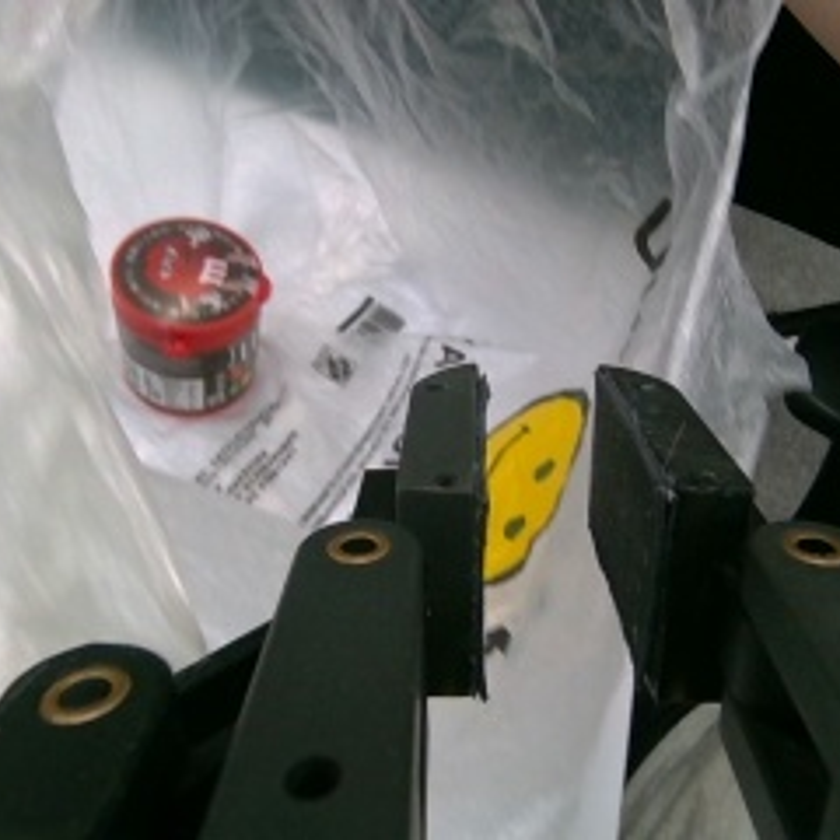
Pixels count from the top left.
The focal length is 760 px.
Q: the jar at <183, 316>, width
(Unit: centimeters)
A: Best guess: 5.9 centimeters.
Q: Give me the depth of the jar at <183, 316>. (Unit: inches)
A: Estimated at 12.6 inches.
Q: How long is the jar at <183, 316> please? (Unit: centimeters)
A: I make the jar at <183, 316> about 9.2 centimeters.
